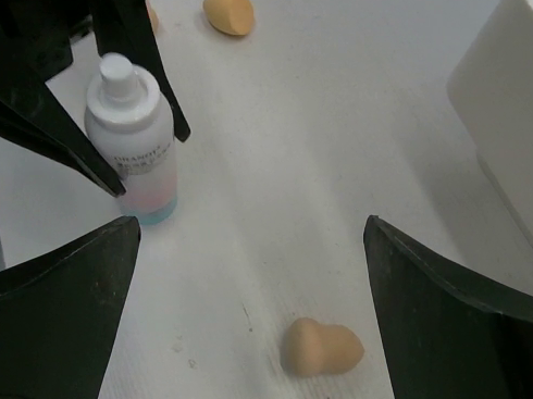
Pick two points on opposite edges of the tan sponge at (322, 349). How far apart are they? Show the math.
Actual size ~ 3.3 cm
Endpoints: (322, 323), (322, 374)
Size in pixels = 374 - 323 = 51 px
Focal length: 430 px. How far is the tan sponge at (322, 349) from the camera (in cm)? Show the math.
Distance = focal length * actual size / size in pixels = 430 * 3.3 / 51 = 27.8 cm
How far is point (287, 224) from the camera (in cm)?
35.8
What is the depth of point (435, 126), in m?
0.418
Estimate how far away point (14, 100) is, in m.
0.178
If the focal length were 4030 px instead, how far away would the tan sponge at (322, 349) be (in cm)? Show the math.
Distance = focal length * actual size / size in pixels = 4030 * 3.3 / 51 = 260.8 cm
